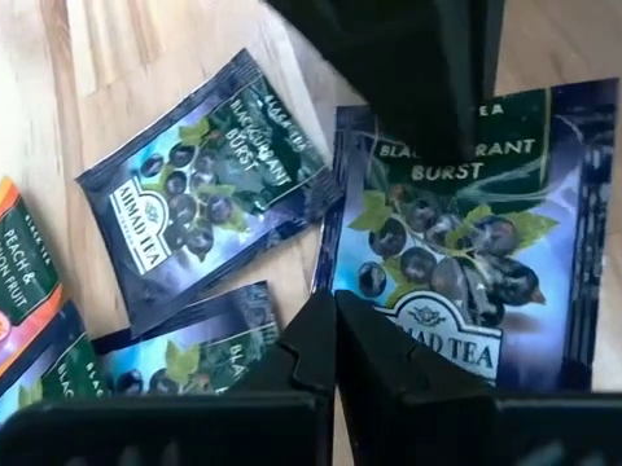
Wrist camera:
Query: I want to know how far the point at (417, 374) is from the camera.
1: 0.014 meters
2: 0.007 meters
3: 0.063 meters
4: 0.030 meters
Result: 3
Query: Give the depth of the point at (293, 92) relative to the camera.
1: 0.069 meters
2: 0.131 meters
3: 0.036 meters
Result: 2
Query: I want to know how far the point at (43, 304) is from the camera.
1: 0.135 meters
2: 1.251 meters
3: 0.595 meters
4: 0.283 meters
Result: 1
Query: what depth is the point at (345, 170) at
1: 0.214 meters
2: 0.036 meters
3: 0.066 meters
4: 0.119 meters
Result: 4
Query: Relative to the point at (585, 352), how far back does the point at (312, 247) sit?
1: 0.051 meters
2: 0.025 meters
Result: 2
Query: Estimate the distance from the camera to the point at (36, 317).
1: 0.134 meters
2: 0.205 meters
Result: 1
